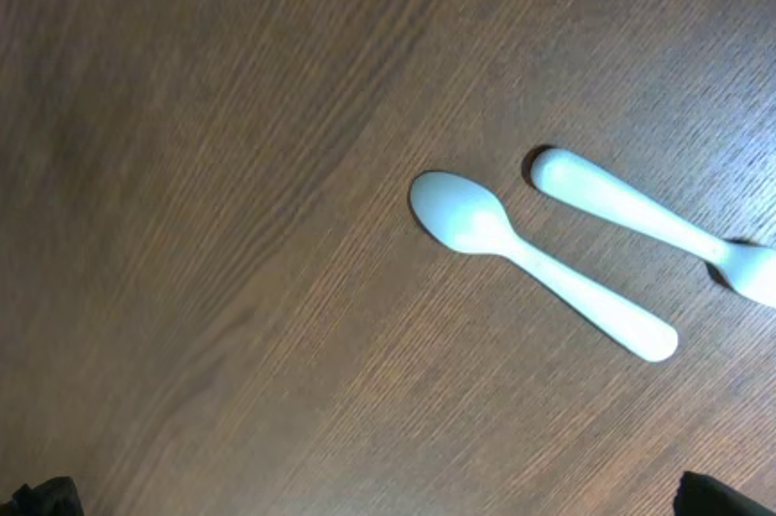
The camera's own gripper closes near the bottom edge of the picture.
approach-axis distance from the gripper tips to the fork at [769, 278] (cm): 18.6
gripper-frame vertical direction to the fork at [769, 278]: down
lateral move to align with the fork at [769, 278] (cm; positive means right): +19.4
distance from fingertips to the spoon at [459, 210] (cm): 20.8
